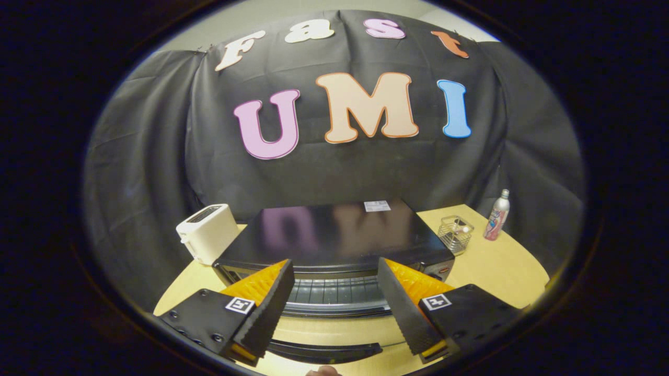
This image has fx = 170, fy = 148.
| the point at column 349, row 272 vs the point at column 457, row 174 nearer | the point at column 349, row 272 |
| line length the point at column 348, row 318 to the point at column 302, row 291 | 11.0 centimeters |
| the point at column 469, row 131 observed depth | 52.2 centimeters |
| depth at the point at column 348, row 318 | 23.3 centimeters |
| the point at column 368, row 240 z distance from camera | 21.9 centimeters |
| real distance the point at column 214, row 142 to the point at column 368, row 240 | 78.1 centimeters |
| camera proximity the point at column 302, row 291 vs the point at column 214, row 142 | the point at column 302, row 291 |
